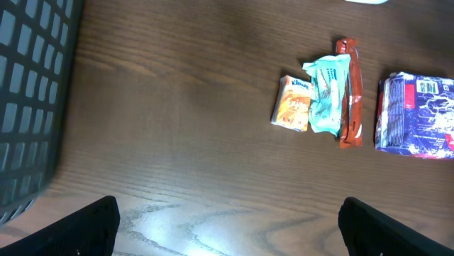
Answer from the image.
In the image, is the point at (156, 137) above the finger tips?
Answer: Yes.
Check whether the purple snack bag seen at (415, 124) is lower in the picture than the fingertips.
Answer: No.
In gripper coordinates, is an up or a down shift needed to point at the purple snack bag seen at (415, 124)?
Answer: In the gripper's frame, pointing straight at the purple snack bag seen at (415, 124) requires the gripper to move down.
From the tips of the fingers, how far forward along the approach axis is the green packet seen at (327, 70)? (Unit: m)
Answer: Around 0.268 metres forward.
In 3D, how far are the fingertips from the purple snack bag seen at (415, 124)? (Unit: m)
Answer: The purple snack bag seen at (415, 124) is 0.367 metres away.
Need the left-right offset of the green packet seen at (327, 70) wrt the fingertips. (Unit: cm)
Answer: From here, 14.4 centimetres to the right.
